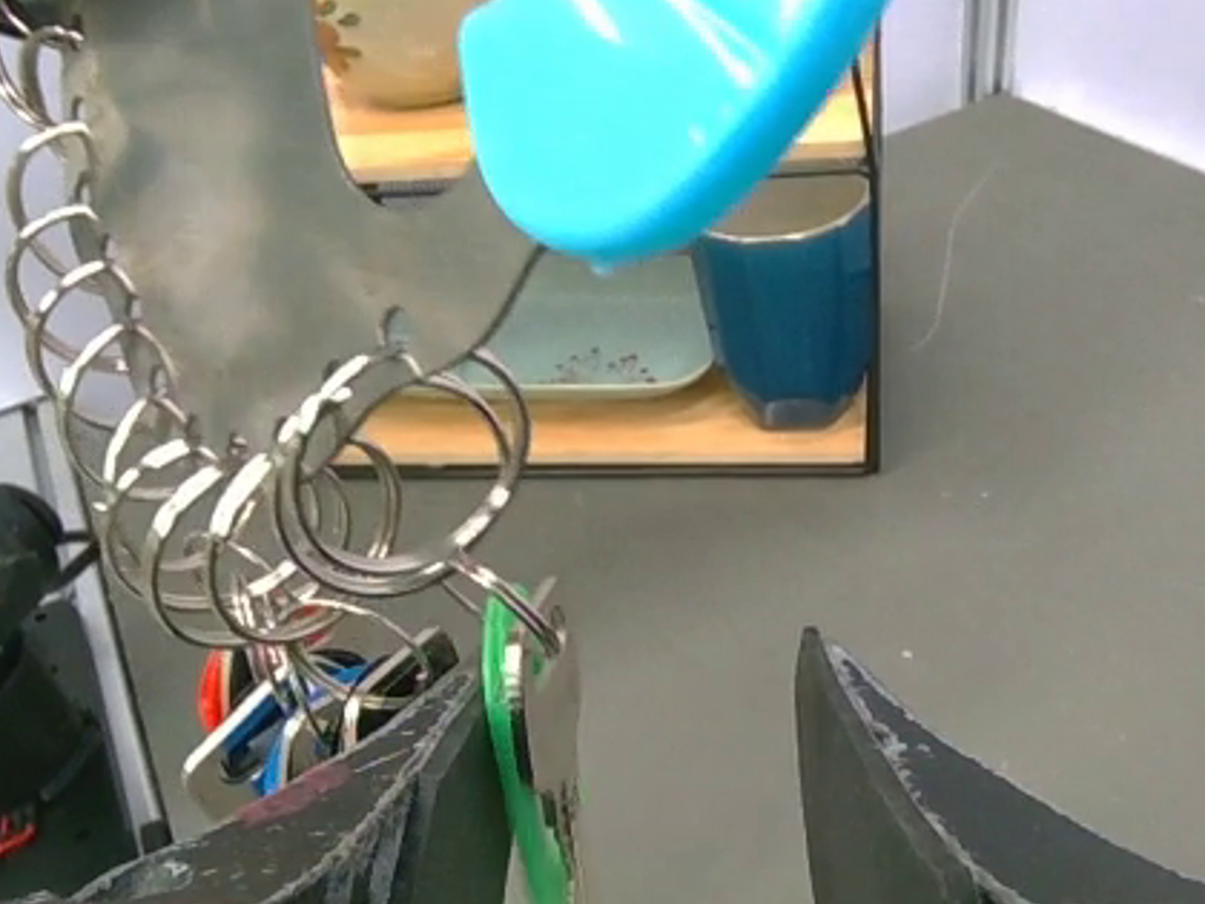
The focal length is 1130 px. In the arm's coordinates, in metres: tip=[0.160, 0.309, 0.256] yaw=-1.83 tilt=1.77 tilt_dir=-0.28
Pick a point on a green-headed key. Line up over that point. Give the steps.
Green-headed key: at (540, 790)
Where the gripper would land: below the image
Gap right in the image ≈ -0.013 m
Gap up in the image ≈ -0.023 m, after correcting for the viewing angle (in raw pixels, the point is above the landing spot)
Image right, in the arm's axes = (cos(yaw), sin(yaw)) = (cos(-1.83), sin(-1.83)) = (-0.256, -0.967)
Image up, in the arm's axes = (-sin(yaw), cos(yaw)) = (0.967, -0.256)
Move = gap right · image right + gap up · image up = -0.013 · (-0.256, -0.967) + (-0.023) · (0.967, -0.256) = (-0.019, 0.018) m
Target = tip + move = (0.160, 0.309) + (-0.019, 0.018) = (0.141, 0.327) m
Distance to move = √((-0.019)² + 0.018²) = 0.026 m
Lined up to begin with (within 0.02 m)? 0.026 ≥ 0.02, so no
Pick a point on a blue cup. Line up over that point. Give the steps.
Blue cup: at (781, 317)
Where the gripper would land: below the image
Gap right in the image ≈ 0.032 m
Gap up in the image ≈ 0.340 m
Image right, in the arm's axes = (cos(yaw), sin(yaw)) = (cos(-1.83), sin(-1.83)) = (-0.256, -0.967)
Image up, in the arm's axes = (-sin(yaw), cos(yaw)) = (0.967, -0.256)
Move = gap right · image right + gap up · image up = 0.032 · (-0.256, -0.967) + 0.340 · (0.967, -0.256) = (0.321, -0.118) m
Target = tip + move = (0.160, 0.309) + (0.321, -0.118) = (0.481, 0.191) m
Distance to move = √(0.321² + (-0.118)²) = 0.342 m
Lined up to begin with (within 0.02 m)? 0.342 ≥ 0.02, so no
